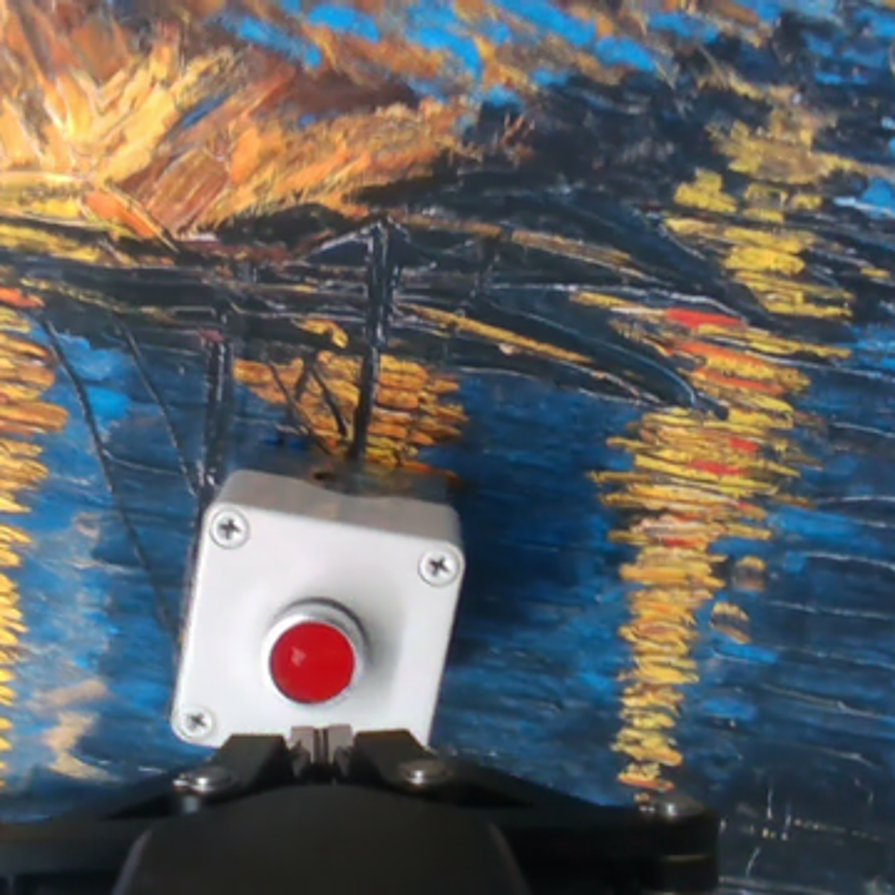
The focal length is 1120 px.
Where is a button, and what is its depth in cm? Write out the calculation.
Location: (312, 650)
Opposite edges: (269, 662), (356, 662)
Apparent size = 356 − 269 = 87 px
Actual size ≈ 2.4 cm
Depth = focal length × actual size / apparent size = 1120 × 2.4 / 87 = 30.9 cm
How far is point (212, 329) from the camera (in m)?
0.388
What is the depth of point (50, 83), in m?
0.373
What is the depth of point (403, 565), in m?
0.317
